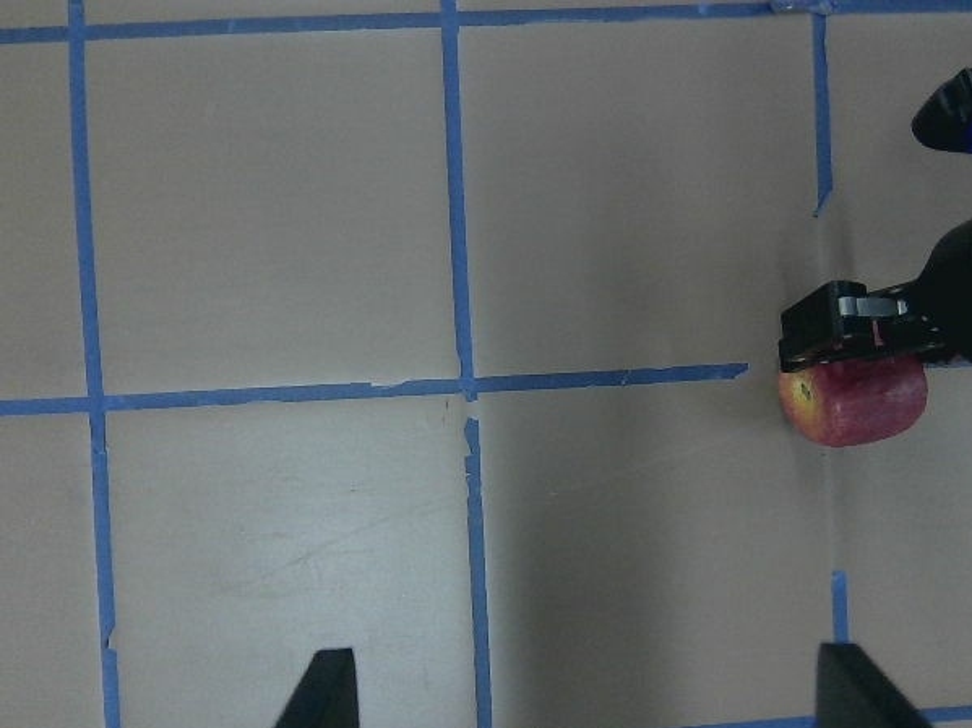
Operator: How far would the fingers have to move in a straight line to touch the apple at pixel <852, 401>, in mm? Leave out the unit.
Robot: 332
